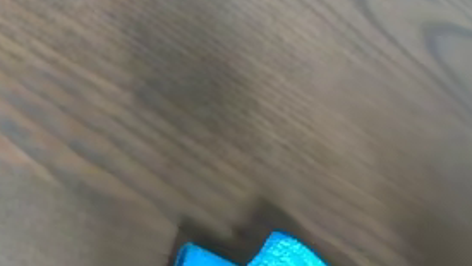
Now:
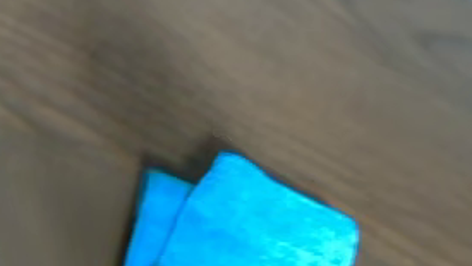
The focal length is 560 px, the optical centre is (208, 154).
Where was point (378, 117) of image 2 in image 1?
[456, 186]
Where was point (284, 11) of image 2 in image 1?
[361, 54]
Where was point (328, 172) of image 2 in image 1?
[393, 249]
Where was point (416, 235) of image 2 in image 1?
out of view
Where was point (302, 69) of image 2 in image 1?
[376, 124]
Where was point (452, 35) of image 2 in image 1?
out of view
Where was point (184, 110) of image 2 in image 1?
[235, 167]
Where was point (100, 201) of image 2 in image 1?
out of view
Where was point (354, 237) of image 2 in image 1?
out of view
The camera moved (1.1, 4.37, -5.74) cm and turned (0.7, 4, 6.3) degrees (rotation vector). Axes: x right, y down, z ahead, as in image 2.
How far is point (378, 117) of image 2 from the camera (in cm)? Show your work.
Match in image 1: (456, 186)
Lens distortion: small
With the camera's turn undone = (456, 186) rotated by (-0.7, -4, -6.3) degrees = (413, 167)
Parallax in y = 167 - 117 = 50 px
Pixels from centre = 167 - 154 = 13 px
Depth = (focal length × move down - pixels from centre × move ahead) / parallax = (560 × 4.37 - 13 × (-5.74)) / 50 = (2447.2 - (-74.62)) / 50 = 2521.82 / 50 = 50.4 cm
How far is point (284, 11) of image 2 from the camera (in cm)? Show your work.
Match in image 1: (361, 54)
Lens distortion: small
With the camera's turn undone = (361, 54) rotated by (-0.7, -4, -6.3) degrees = (308, 49)
Parallax in y = 49 - 11 = 38 px
Pixels from centre = 49 - 154 = -105 px
Depth = (focal length × move down - pixels from centre × move ahead) / parallax = (560 × 4.37 - (-105) × (-5.74)) / 38 = (2447.2 - 602.7) / 38 = 1844.5 / 38 = 48.5 cm
